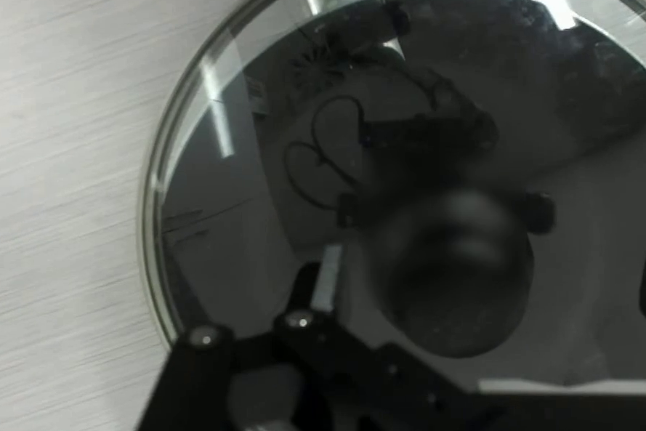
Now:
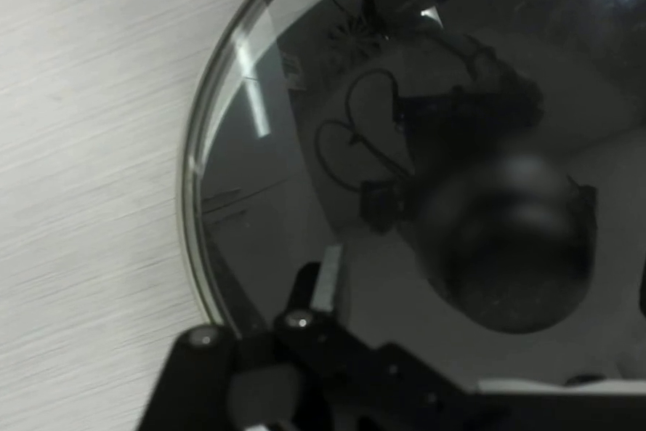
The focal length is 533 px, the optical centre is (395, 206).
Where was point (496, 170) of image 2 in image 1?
[443, 203]
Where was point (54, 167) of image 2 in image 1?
[16, 184]
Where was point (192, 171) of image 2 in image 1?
[155, 190]
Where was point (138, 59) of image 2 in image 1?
[104, 80]
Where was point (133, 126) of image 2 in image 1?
[97, 146]
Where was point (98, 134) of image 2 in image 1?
[61, 153]
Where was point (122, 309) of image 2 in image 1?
[81, 327]
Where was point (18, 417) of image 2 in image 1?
out of view
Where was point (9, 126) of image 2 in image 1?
out of view
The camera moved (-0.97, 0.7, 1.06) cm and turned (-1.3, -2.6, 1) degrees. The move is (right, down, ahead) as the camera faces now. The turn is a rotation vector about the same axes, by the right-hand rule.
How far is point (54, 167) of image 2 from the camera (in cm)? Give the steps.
Match in image 1: (16, 184)
Lens distortion: small
Without the rotation = (16, 184) rotated by (1.3, 2.6, -1) degrees = (51, 179)
Parallax in y = 179 - 167 = 12 px
Pixels from centre = 179 - 206 = -27 px
Depth = (focal length · move down - pixels from centre · move ahead) / parallax = (533 · 0.7 - (-27) · 1.06) / 12 = (373.1 - (-28.62)) / 12 = 401.72 / 12 = 33.5 cm
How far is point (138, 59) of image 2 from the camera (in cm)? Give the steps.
Match in image 1: (104, 80)
Lens distortion: small
Without the rotation = (104, 80) rotated by (1.3, 2.6, -1) degrees = (131, 75)
Parallax in y = 75 - 59 = 16 px
Pixels from centre = 75 - 206 = -131 px
Depth = (focal length · move down - pixels from centre · move ahead) / parallax = (533 · 0.7 - (-131) · 1.06) / 16 = (373.1 - (-138.86)) / 16 = 511.96 / 16 = 32.0 cm
